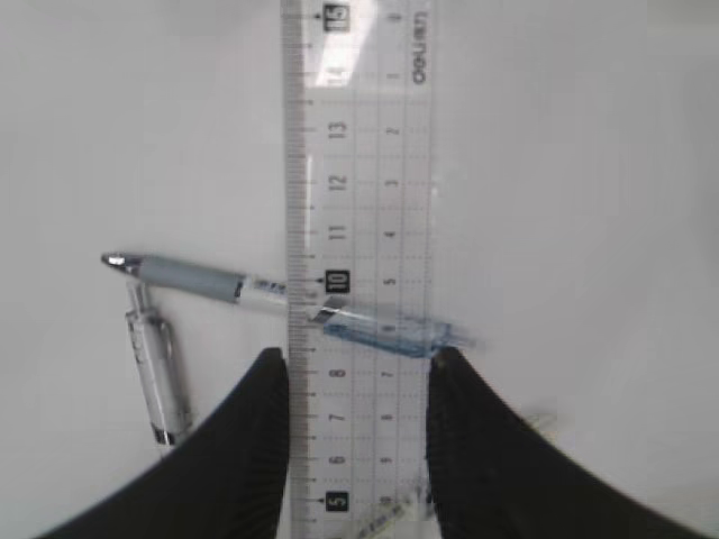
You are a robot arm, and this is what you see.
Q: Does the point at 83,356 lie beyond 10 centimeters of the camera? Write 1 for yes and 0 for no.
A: 1
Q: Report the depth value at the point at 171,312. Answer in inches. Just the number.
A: 8.8
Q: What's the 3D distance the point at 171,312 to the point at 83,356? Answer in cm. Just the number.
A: 3.9
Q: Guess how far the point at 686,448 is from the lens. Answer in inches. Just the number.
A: 8.9
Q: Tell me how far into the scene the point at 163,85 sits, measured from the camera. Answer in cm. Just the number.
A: 22.4
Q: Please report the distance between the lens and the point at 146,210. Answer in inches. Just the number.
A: 8.8
